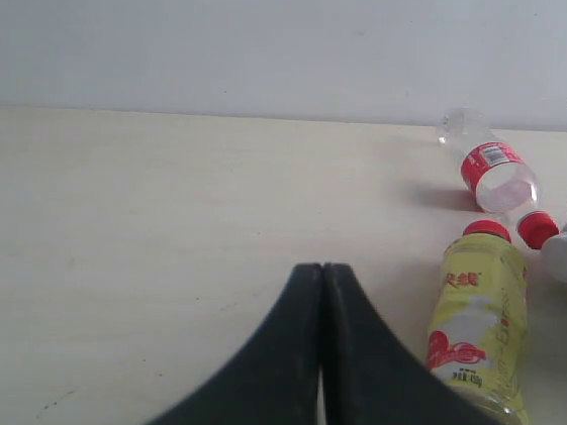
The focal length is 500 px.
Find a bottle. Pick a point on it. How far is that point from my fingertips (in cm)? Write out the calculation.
Where the fingertips would meet: at (328, 300), depth ≈ 12.0 cm
Bottle: at (477, 331), depth ≈ 30.3 cm
Ahead = object depth − fingertip depth = 30.3 − 12.0 = 18.3 cm
Right of the fingertips ≈ 9.3 cm
Down from the fingertips ≈ 6.7 cm
Straight-line distance = √(ahead² + right² + down²) = √(18.3² + 9.3² + 6.7²) = 21.6 cm
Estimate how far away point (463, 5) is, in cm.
64.5
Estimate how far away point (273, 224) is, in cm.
47.4
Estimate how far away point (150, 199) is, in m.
0.492
